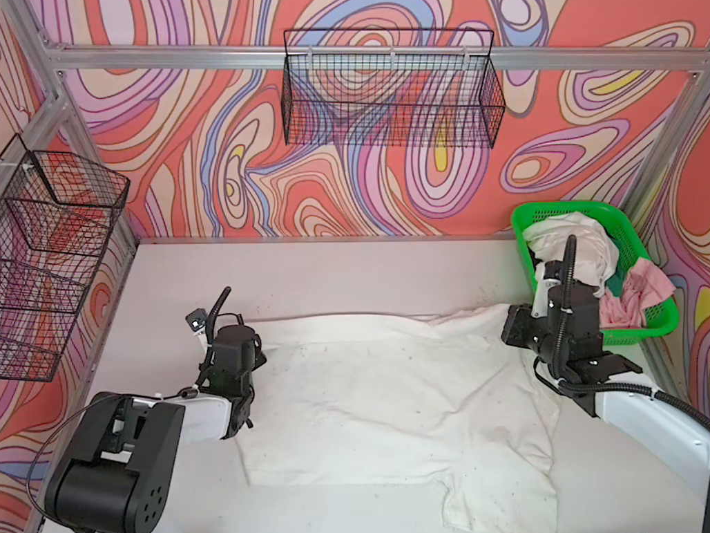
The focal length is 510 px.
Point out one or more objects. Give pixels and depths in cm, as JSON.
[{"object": "aluminium frame", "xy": [702, 61], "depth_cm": 93.7}]
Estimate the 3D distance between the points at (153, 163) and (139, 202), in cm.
12.0
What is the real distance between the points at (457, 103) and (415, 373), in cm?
55.4
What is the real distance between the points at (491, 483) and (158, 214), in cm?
94.2
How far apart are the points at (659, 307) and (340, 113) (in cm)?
75.8
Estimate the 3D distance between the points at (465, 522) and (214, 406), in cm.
45.3
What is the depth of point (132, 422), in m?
0.53
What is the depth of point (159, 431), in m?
0.49
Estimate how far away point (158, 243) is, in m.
1.27
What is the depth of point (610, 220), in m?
1.18
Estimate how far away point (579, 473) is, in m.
0.87
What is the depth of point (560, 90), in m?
1.01
